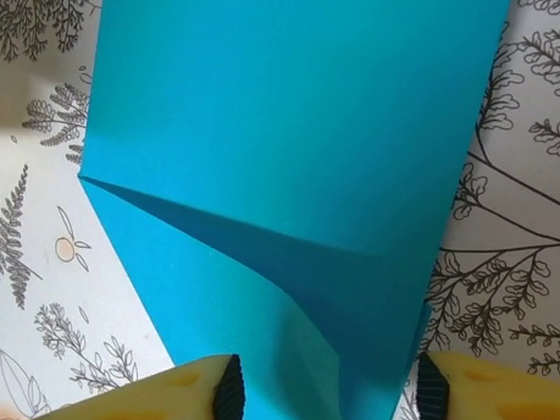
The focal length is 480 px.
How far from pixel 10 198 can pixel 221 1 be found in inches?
4.08

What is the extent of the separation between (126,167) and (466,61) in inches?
3.74

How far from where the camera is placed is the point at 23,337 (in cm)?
17.4

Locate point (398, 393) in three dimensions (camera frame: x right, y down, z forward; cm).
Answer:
(2.7, 4.1, 10.6)

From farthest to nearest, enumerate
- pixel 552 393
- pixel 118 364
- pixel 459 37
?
1. pixel 118 364
2. pixel 459 37
3. pixel 552 393

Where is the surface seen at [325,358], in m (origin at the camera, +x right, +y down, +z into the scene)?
(0.011, 0.035, 0.113)

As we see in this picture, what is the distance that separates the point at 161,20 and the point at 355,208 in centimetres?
7.2

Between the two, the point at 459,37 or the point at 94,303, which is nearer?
the point at 459,37

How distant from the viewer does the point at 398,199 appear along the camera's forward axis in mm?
100

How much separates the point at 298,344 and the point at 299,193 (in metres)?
0.037

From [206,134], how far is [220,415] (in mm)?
69

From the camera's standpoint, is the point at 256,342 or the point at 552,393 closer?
the point at 552,393

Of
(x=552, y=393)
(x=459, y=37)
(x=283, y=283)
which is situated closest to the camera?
(x=552, y=393)

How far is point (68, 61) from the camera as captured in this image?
14.7cm

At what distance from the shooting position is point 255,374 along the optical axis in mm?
124

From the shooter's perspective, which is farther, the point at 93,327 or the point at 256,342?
the point at 93,327

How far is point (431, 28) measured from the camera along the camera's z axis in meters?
0.092

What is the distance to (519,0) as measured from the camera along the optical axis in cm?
8.5

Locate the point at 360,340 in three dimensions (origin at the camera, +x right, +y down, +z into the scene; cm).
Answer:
(1.8, 2.9, 10.7)

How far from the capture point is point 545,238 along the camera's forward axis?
8.8cm

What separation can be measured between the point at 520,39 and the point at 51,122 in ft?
0.443

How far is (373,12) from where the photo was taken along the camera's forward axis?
9.7 cm

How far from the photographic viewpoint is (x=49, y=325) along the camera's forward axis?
0.167 metres
